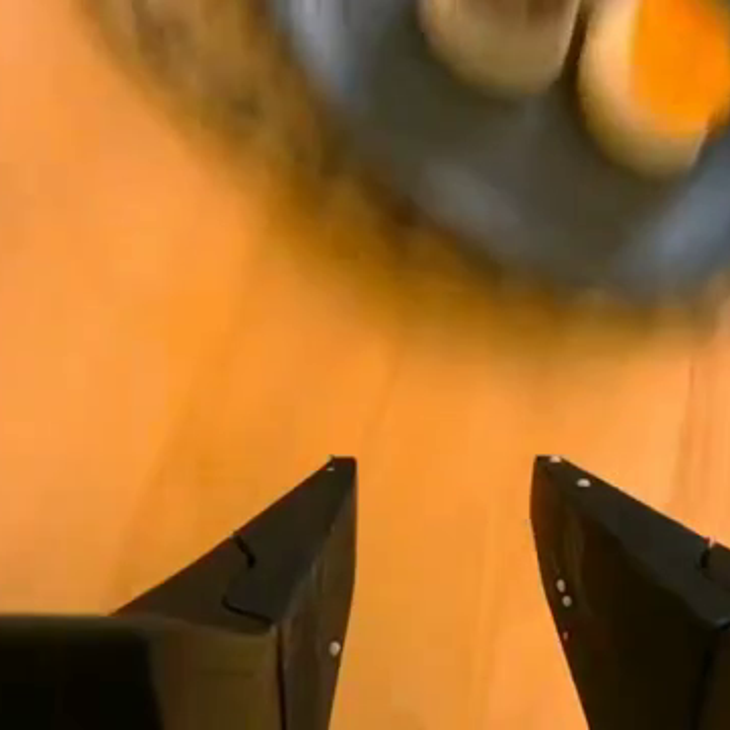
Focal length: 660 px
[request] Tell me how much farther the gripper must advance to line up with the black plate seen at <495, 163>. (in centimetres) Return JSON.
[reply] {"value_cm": 12.0}
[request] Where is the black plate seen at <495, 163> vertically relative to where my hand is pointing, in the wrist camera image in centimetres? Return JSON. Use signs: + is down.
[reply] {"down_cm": -4.7}
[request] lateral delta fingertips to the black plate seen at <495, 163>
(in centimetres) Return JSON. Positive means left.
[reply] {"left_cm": -3.1}
